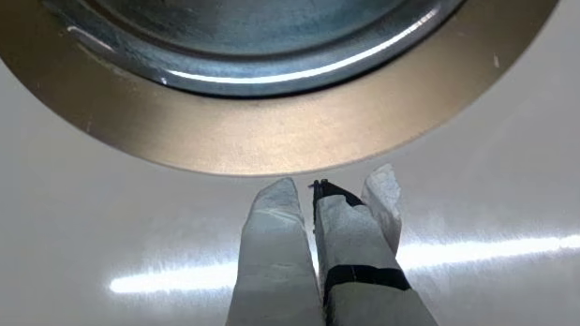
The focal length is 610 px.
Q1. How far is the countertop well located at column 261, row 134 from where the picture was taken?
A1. About 0.264 m.

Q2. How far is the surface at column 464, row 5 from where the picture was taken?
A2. About 0.273 m.

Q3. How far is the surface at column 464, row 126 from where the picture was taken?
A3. About 0.262 m.

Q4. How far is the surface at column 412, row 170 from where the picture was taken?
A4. About 0.258 m.

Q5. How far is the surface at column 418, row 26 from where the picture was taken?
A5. About 0.269 m.

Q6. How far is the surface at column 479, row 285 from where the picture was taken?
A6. About 0.248 m.

